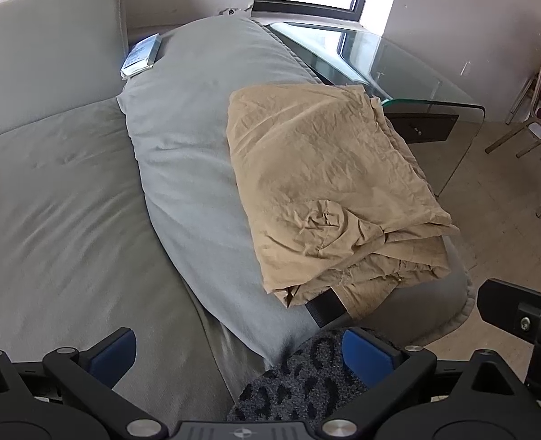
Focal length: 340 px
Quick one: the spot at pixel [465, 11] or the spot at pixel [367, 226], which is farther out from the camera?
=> spot at pixel [465, 11]
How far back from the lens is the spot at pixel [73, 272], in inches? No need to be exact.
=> 12
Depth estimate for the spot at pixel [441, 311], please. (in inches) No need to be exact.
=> 11
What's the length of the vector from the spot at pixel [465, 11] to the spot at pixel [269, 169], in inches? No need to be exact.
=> 54
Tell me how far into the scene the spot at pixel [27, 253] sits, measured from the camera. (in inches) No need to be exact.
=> 12
